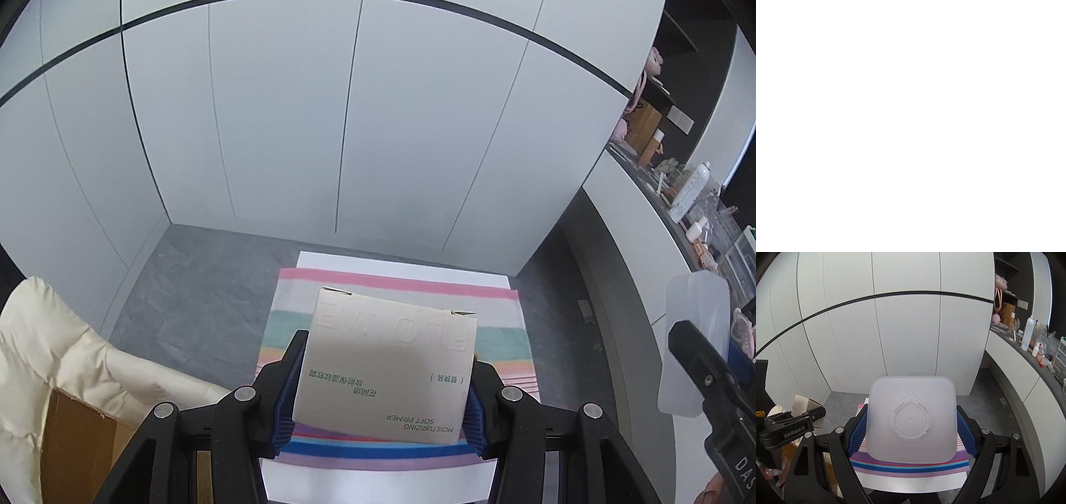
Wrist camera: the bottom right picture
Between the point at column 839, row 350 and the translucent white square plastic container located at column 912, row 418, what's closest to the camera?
It's the translucent white square plastic container located at column 912, row 418.
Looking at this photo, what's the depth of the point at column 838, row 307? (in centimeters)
About 73.5 cm.
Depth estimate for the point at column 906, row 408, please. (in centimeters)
About 10.6 cm.
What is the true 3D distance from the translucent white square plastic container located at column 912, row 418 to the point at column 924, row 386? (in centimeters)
I get 3.3 cm.
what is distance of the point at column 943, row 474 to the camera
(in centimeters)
36.4 cm from the camera.
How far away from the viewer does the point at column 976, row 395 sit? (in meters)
I'd say 1.262 m.
